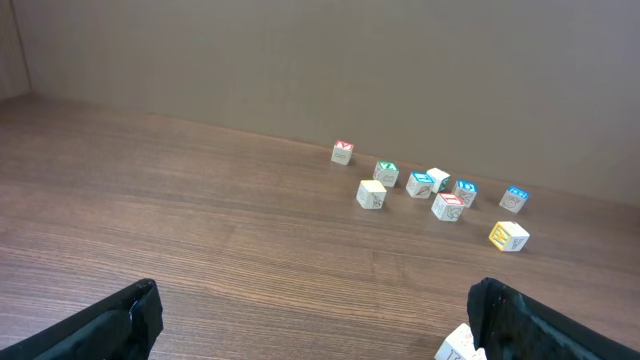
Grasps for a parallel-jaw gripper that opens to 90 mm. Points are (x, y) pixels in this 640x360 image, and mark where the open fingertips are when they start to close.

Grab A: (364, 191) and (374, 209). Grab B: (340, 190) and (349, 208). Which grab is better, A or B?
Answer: A

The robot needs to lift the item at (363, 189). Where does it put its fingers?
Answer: [[345, 193], [394, 207]]

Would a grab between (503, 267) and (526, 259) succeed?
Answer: No

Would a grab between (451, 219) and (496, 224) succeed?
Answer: No

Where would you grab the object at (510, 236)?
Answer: [[483, 229], [529, 253]]

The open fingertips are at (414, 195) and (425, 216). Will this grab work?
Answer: No

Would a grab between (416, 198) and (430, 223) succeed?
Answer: No

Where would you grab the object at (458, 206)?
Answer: [[432, 199], [450, 224]]

